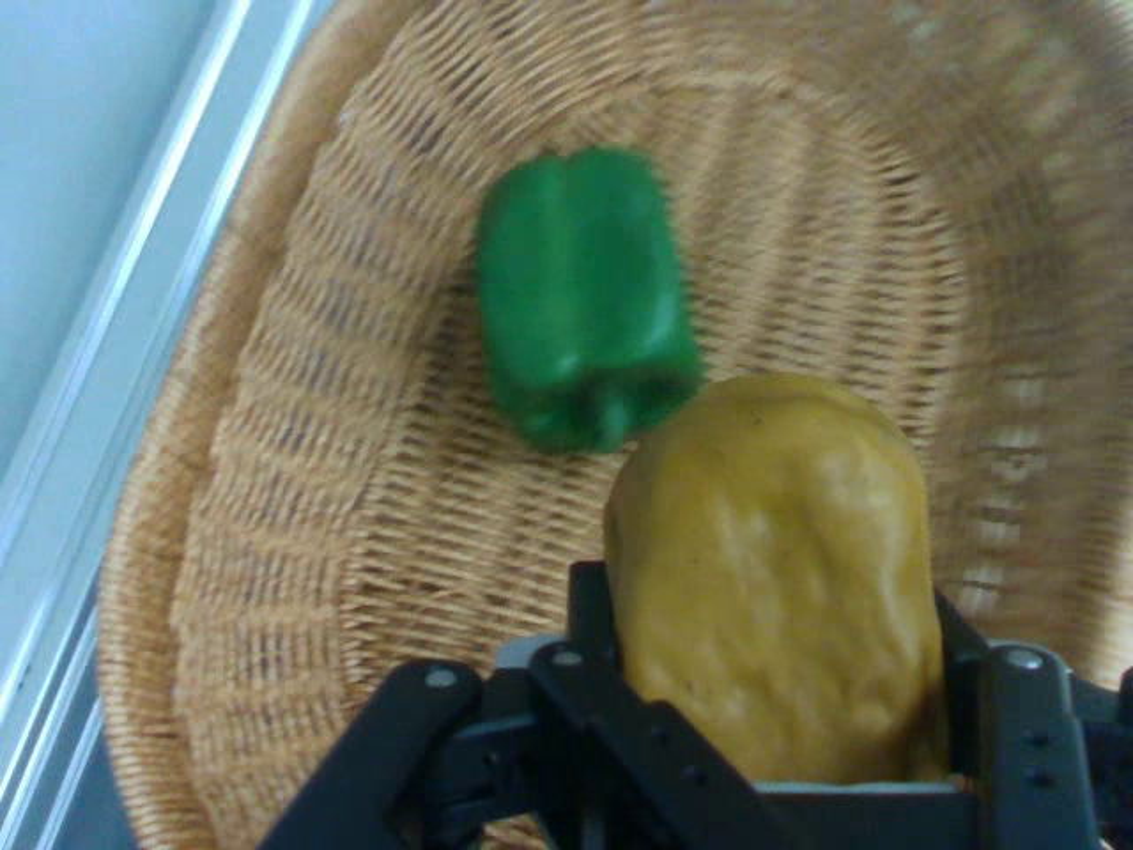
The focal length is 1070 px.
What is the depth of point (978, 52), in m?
0.332
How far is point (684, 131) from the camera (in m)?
0.365
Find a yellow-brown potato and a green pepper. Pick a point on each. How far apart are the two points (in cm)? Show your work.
Yellow-brown potato: pixel (769, 517), depth ≈ 14.5 cm
Green pepper: pixel (588, 328), depth ≈ 29.1 cm
Gap across the image ≈ 4.4 cm
Depth gap = 29.1 - 14.5 = 14.6 cm
Distance = √(gap across the image² + depth gap²) = √(4.4² + 14.6²) = 15.2 cm
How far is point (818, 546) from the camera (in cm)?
14.3
